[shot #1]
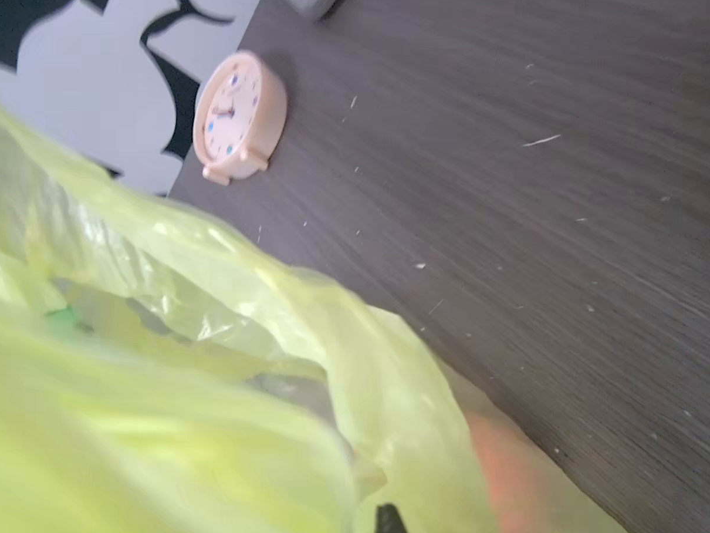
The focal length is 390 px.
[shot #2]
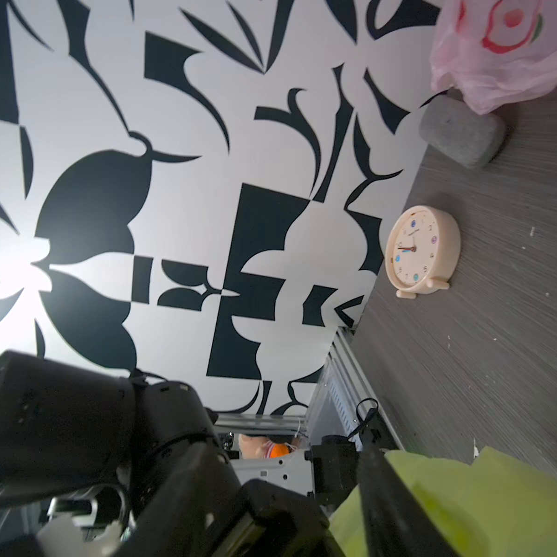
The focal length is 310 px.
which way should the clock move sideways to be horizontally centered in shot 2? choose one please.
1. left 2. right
1
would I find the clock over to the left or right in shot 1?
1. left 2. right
1
